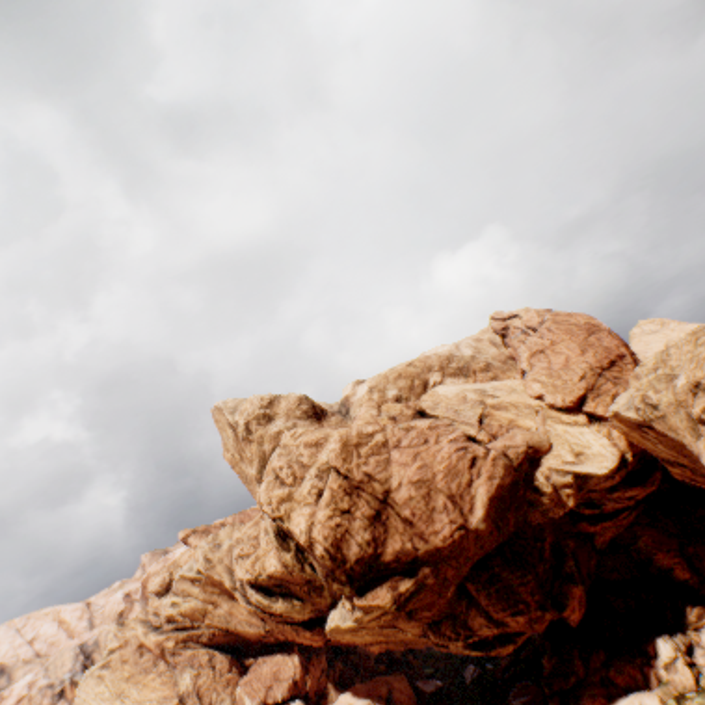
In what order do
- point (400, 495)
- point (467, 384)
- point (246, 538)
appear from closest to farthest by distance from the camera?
point (400, 495), point (467, 384), point (246, 538)

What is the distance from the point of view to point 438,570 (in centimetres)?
5310

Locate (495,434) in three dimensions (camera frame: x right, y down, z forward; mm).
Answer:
(13261, 7675, 59426)

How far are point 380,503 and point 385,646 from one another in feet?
105

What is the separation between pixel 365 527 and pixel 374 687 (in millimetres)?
41288

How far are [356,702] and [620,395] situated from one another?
51.2 meters

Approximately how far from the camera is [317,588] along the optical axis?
72.6 m

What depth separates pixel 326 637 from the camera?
82277 millimetres

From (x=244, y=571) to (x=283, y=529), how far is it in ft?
71.7

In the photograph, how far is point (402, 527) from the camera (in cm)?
5239

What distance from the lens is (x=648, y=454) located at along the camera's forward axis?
6114cm

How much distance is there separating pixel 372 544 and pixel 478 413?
17.6 meters

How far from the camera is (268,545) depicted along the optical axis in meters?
73.9

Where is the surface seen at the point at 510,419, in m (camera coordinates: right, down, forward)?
(15.08, 6.43, 61.12)

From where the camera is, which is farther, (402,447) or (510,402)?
(510,402)

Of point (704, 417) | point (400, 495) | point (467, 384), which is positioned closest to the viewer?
point (704, 417)

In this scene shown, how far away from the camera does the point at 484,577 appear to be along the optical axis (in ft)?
194

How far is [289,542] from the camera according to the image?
56968 mm

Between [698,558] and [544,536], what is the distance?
1803 cm

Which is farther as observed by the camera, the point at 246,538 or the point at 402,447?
the point at 246,538

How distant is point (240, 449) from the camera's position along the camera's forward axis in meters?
69.5

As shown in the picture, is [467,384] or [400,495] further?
[467,384]

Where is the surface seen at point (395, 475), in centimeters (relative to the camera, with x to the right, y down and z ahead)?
(338, 1052, 5314)
